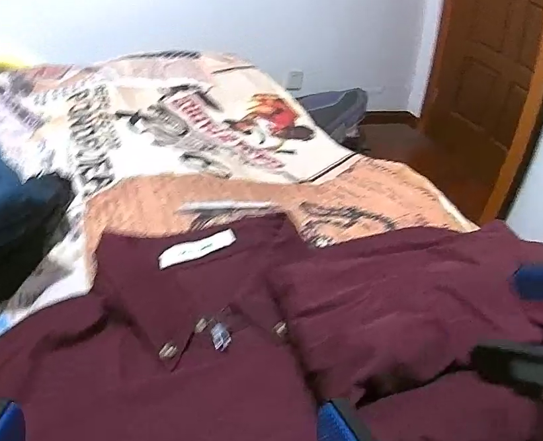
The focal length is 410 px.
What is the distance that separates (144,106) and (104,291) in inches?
18.19

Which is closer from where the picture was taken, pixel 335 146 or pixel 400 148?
pixel 335 146

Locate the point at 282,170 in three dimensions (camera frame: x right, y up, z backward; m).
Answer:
(0.017, 0.070, -0.568)

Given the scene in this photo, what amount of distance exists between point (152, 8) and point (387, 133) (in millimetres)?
1347

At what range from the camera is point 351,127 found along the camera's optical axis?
1689 millimetres

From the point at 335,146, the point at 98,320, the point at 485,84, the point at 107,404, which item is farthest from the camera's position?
the point at 485,84

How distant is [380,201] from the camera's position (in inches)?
18.10

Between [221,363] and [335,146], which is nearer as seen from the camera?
[221,363]

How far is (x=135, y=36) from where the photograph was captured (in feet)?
4.429

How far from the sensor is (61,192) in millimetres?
378

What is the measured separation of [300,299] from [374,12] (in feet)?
6.350

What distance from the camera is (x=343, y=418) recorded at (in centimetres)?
9.8

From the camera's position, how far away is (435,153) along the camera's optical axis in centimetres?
207.3

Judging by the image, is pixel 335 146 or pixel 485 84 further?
pixel 485 84

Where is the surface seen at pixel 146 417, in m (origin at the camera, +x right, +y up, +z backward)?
(-0.072, -0.118, -0.214)

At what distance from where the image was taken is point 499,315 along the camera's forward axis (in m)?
0.243

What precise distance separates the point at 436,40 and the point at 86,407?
2.320 metres

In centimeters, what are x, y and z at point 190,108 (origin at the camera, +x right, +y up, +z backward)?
(-13.1, 19.5, -67.2)

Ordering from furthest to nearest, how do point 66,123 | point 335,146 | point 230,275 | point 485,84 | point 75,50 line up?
point 485,84 > point 75,50 > point 335,146 > point 66,123 > point 230,275

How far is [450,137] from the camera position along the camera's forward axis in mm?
2067

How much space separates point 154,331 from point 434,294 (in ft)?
0.638

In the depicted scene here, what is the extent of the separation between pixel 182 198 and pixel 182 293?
141mm

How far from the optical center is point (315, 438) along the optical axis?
0.705 feet
